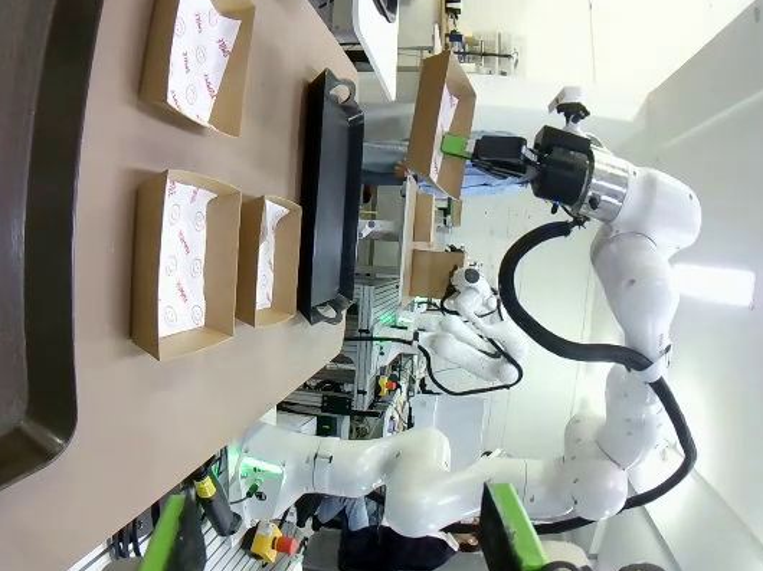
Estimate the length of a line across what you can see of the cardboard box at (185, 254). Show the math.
Actual size ≈ 15.4 cm
Edge pixels: (180, 355), (190, 173)
Size in pixels = √((190 − 180)² + (355 − 173)²) = 182 px
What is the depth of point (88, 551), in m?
0.326
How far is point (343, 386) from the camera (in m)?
2.677
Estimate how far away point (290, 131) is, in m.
0.657
